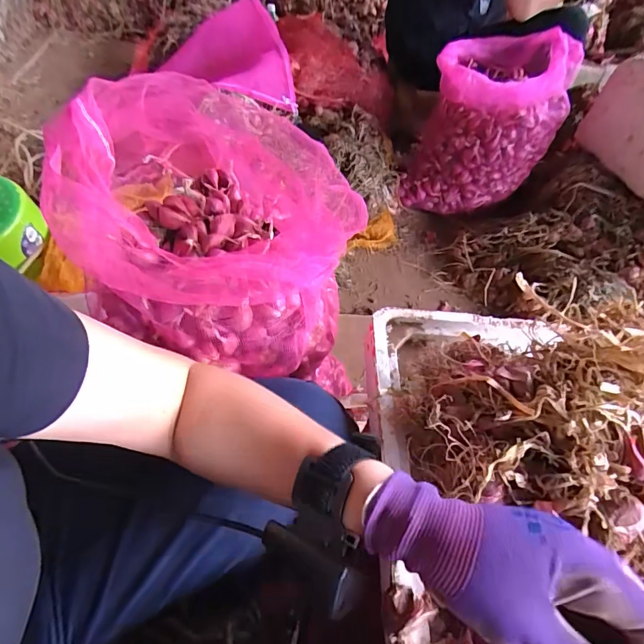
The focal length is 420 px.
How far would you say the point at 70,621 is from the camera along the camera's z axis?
0.350 metres

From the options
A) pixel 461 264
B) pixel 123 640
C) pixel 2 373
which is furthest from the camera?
pixel 461 264

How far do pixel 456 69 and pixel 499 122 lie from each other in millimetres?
166

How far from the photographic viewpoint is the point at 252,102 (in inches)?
43.40

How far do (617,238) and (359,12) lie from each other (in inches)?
52.39

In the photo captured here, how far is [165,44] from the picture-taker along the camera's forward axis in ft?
4.251

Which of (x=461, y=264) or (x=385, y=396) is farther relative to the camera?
(x=461, y=264)

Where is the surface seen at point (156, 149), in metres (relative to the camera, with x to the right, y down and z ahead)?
(-0.369, -0.384, 0.931)

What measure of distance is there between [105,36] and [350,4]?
0.964 meters

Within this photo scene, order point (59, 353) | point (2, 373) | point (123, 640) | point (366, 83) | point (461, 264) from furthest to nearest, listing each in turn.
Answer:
point (366, 83)
point (461, 264)
point (123, 640)
point (59, 353)
point (2, 373)

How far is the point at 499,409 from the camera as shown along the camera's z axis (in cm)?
33.6

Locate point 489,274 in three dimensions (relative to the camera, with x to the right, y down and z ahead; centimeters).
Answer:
(42.9, -12.2, 107.5)

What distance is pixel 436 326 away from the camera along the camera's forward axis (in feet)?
1.541

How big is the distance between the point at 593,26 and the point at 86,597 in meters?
1.830

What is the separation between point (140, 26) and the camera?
1.580 meters

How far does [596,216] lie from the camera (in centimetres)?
105.0

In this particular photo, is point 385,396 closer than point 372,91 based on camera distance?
Yes

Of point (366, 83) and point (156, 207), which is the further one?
point (366, 83)

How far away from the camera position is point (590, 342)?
13.36 inches

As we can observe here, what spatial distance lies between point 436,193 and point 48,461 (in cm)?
112.2

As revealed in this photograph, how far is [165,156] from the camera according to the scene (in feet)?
3.132

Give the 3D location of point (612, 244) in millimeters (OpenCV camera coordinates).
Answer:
(705, -187, 1017)

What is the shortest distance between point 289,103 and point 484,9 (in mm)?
711
